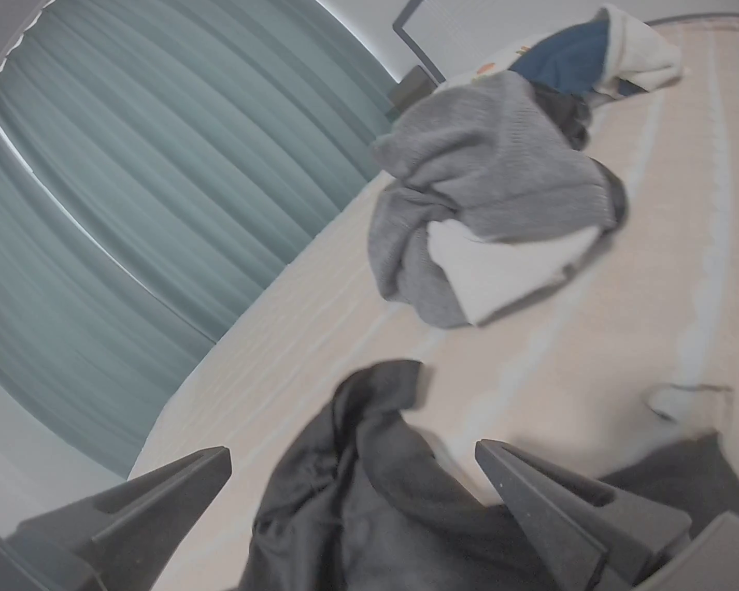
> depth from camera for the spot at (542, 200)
12.7 centimeters.
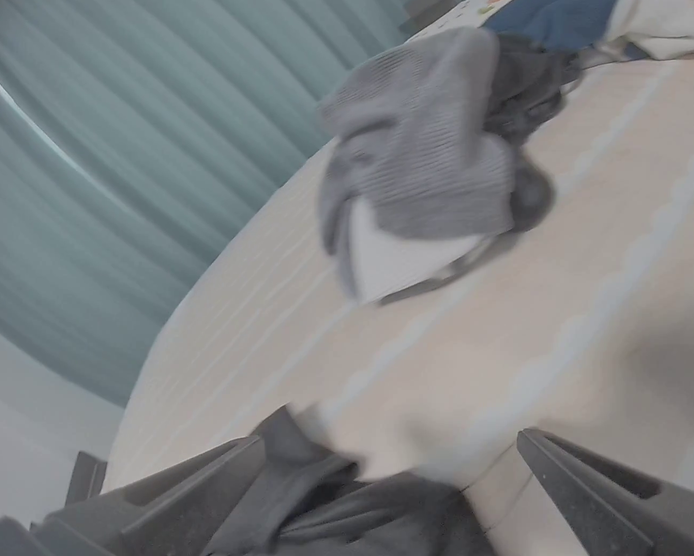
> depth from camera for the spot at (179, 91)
105.9 centimeters.
